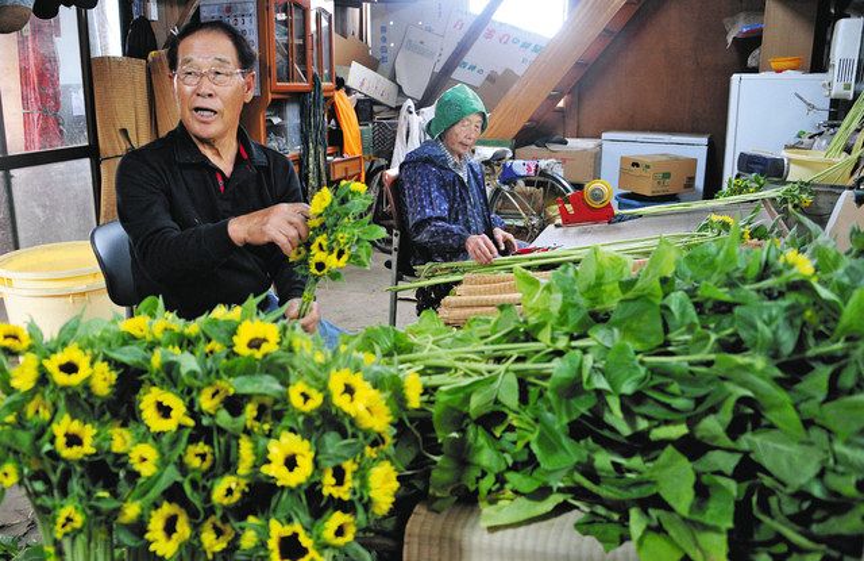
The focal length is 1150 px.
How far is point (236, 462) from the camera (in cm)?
171.8
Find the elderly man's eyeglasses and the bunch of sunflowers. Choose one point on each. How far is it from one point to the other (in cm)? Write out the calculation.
Elderly man's eyeglasses: at (209, 73), depth ≈ 235.5 cm
Bunch of sunflowers: at (335, 235), depth ≈ 196.9 cm
Offset across the image ≈ 45.0 cm
Depth offset = 235.5 − 196.9 = 38.6 cm
Straight-line distance = √(offset across the image² + depth offset²) = √(45.0² + 38.6²) = 59.3 cm
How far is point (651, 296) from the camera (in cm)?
174.8
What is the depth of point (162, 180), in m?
2.384
